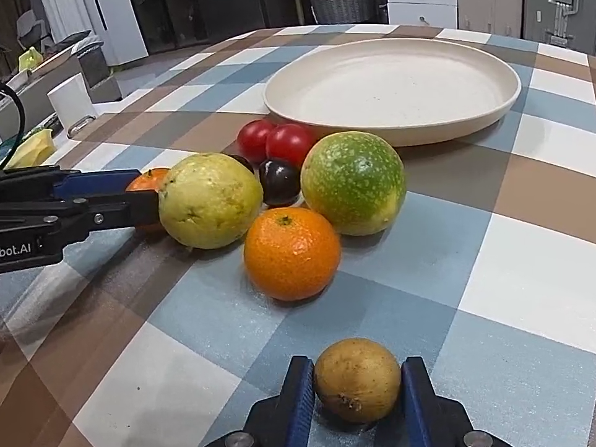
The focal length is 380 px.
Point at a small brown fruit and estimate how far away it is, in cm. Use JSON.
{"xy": [358, 387], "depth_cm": 10.6}
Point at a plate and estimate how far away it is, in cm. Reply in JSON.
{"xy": [492, 112], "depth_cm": 20.4}
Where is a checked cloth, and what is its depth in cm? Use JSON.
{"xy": [554, 245], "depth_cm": 16.9}
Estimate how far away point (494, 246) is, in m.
0.173
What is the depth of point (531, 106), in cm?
26.4
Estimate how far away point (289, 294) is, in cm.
14.9
